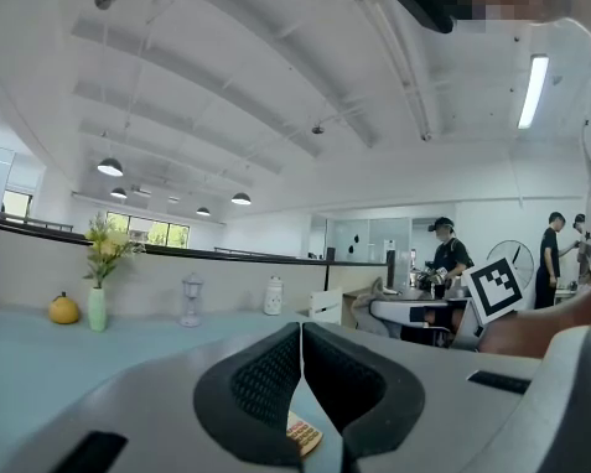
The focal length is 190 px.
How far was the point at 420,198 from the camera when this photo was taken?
3.04 m

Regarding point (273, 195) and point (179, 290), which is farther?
point (273, 195)

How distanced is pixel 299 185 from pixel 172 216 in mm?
3895

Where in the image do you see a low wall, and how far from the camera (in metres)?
(210, 282), 0.755 metres

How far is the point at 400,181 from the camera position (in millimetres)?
3340

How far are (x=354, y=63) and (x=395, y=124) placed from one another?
1539 millimetres

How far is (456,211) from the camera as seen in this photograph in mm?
2579

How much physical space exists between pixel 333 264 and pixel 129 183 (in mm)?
6247

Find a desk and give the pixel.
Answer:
(179,351)

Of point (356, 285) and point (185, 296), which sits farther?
point (356, 285)

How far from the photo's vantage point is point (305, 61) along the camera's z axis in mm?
2011

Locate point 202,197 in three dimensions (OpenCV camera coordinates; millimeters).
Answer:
(-2970, -1237, 5517)

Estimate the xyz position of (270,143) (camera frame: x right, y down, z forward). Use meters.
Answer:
(-0.580, -2.182, 4.031)

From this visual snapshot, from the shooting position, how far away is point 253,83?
2533 mm

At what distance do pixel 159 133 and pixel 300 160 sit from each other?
3.71 metres

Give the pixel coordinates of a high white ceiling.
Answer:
[270,66]

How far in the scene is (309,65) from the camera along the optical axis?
6.794ft

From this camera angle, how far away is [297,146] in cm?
417.2

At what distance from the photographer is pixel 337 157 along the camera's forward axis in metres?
4.41

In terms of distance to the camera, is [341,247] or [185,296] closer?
[185,296]
